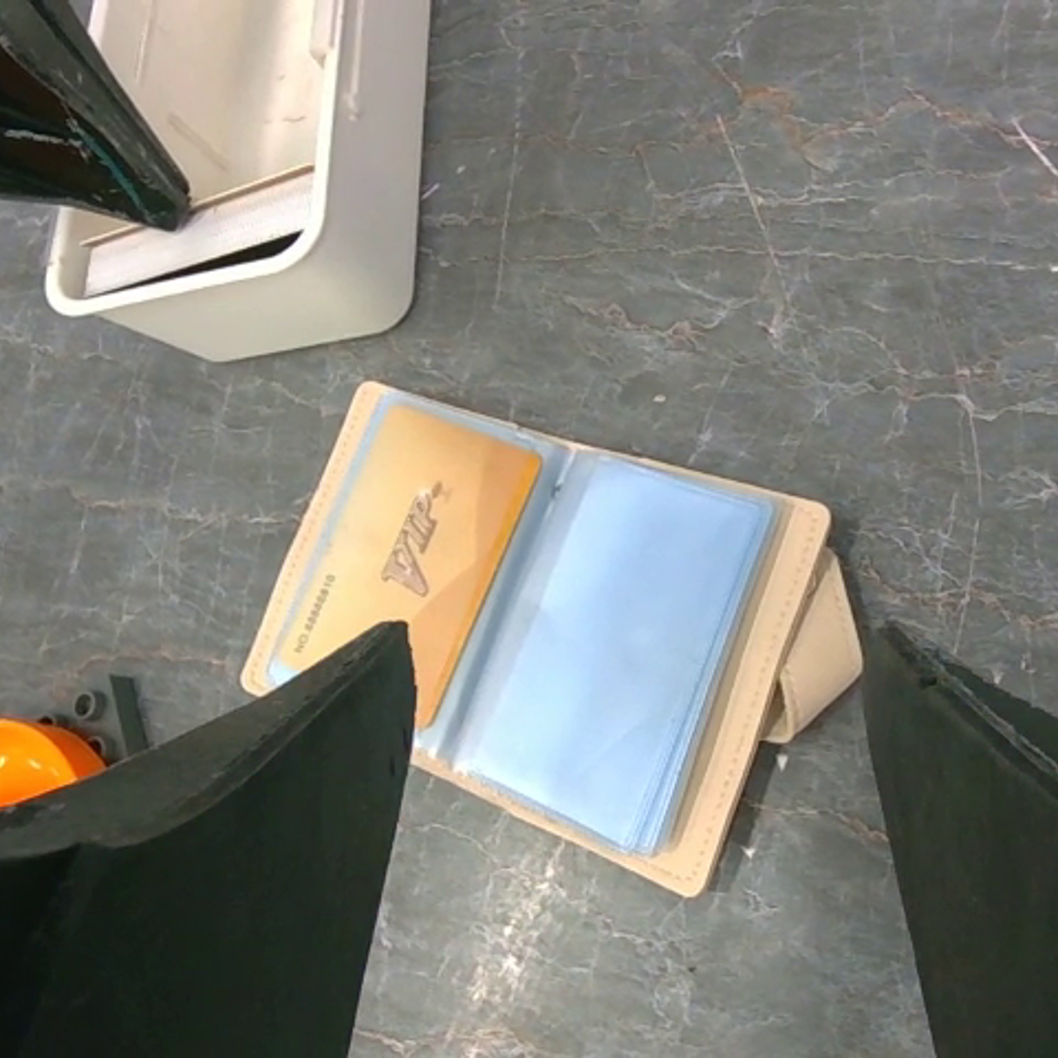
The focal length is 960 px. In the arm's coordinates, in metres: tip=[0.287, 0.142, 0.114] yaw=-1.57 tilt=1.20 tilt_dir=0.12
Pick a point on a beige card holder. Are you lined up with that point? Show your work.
Beige card holder: at (792, 666)
Spot straight below the gripper: (750, 706)
Offset right in the image ≈ 0.010 m
Offset up in the image ≈ 0.009 m
Image right, in the arm's axes = (cos(yaw), sin(yaw)) = (cos(-1.57), sin(-1.57)) = (0.001, -1.000)
Image up, in the arm's axes = (-sin(yaw), cos(yaw)) = (1.000, 0.001)
Move = offset right × image right + offset up × image up = 0.010 × (0.001, -1.000) + 0.009 × (1.000, 0.001) = (0.009, -0.010) m
Target = tip + move = (0.287, 0.142) + (0.009, -0.010) = (0.296, 0.132) m
Length of the move = √(0.009² + (-0.010)²) = 0.013 m
Lined up (within 0.02 m)? 0.013 < 0.02, so yes
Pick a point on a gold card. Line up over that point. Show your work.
Gold card: at (441, 486)
Spot straight below the gripper: (750, 706)
Offset right in the image ≈ -0.091 m
Offset up in the image ≈ 0.068 m
Image right, in the arm's axes = (cos(yaw), sin(yaw)) = (cos(-1.57), sin(-1.57)) = (0.001, -1.000)
Image up, in the arm's axes = (-sin(yaw), cos(yaw)) = (1.000, 0.001)
Move = offset right × image right + offset up × image up = -0.091 × (0.001, -1.000) + 0.068 × (1.000, 0.001) = (0.068, 0.091) m
Target = tip + move = (0.287, 0.142) + (0.068, 0.091) = (0.355, 0.233) m
Length of the move = √(0.068² + 0.091²) = 0.114 m
Lined up already (within 0.02 m)? 0.114 ≥ 0.02, so no
